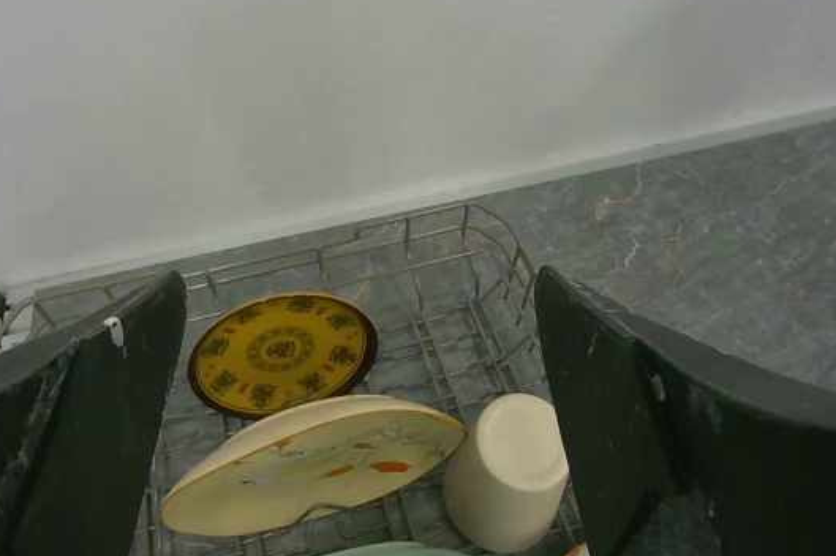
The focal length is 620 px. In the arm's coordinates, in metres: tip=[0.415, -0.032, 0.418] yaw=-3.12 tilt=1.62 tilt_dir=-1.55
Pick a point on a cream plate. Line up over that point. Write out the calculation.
Cream plate: at (345, 450)
Going straight down, the gripper lands at: (385, 548)
Gap right in the picture ≈ -0.028 m
Gap up in the picture ≈ 0.081 m
Picture right, in the arm's axes = (cos(yaw), sin(yaw)) = (cos(-3.12), sin(-3.12)) = (-1.000, -0.022)
Picture up, in the arm's axes = (-sin(yaw), cos(yaw)) = (0.022, -1.000)
Move = gap right * picture right + gap up * picture up = -0.028 * (-1.000, -0.022) + 0.081 * (0.022, -1.000) = (0.030, -0.080) m
Goal = tip + move = (0.415, -0.032) + (0.030, -0.080) = (0.445, -0.112) m
Length of the move = sqrt(0.030^2 + (-0.080)^2) = 0.085 m
Lined up before moving (within 0.02 m)? 0.085 >= 0.02, so no
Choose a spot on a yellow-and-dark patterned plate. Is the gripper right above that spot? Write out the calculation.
Yellow-and-dark patterned plate: at (288, 349)
Going straight down, the gripper lands at: (385, 548)
Gap right in the picture ≈ -0.077 m
Gap up in the picture ≈ 0.170 m
Picture right, in the arm's axes = (cos(yaw), sin(yaw)) = (cos(-3.12), sin(-3.12)) = (-1.000, -0.022)
Picture up, in the arm's axes = (-sin(yaw), cos(yaw)) = (0.022, -1.000)
Move = gap right * picture right + gap up * picture up = -0.077 * (-1.000, -0.022) + 0.170 * (0.022, -1.000) = (0.081, -0.168) m
Goal = tip + move = (0.415, -0.032) + (0.081, -0.168) = (0.496, -0.200) m
Length of the move = sqrt(0.081^2 + (-0.168)^2) = 0.187 m
Lined up (within 0.02 m)? 0.187 >= 0.02, so no
